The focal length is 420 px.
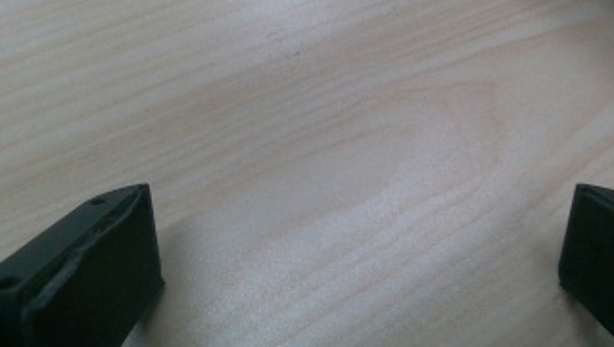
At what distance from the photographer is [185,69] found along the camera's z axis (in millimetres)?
128

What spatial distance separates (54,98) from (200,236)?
2.55 inches

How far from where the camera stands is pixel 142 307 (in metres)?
0.09

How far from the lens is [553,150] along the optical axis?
0.367 ft

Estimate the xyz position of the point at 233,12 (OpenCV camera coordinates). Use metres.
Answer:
(-0.024, -0.053, 0.138)

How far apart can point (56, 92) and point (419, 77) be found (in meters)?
0.11

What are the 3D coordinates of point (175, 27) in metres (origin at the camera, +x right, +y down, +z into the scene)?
(-0.043, -0.047, 0.136)

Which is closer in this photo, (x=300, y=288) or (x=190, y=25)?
(x=300, y=288)

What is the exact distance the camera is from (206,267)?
0.328 ft

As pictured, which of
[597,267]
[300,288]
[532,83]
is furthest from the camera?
[532,83]

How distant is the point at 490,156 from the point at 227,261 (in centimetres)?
7.4

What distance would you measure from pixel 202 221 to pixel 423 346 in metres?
0.06

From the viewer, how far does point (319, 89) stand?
0.12 m

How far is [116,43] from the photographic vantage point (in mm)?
133

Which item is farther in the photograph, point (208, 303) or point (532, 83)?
point (532, 83)

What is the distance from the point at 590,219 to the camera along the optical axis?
78 millimetres

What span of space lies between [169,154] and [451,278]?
8.0 centimetres

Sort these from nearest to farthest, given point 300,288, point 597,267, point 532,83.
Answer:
point 597,267 → point 300,288 → point 532,83

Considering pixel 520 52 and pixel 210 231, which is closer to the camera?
pixel 210 231

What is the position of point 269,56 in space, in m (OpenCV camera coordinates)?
(-0.012, -0.036, 0.129)

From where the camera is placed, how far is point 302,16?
13.6 centimetres

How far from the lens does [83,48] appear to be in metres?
0.13

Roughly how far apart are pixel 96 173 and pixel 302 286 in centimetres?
6.3
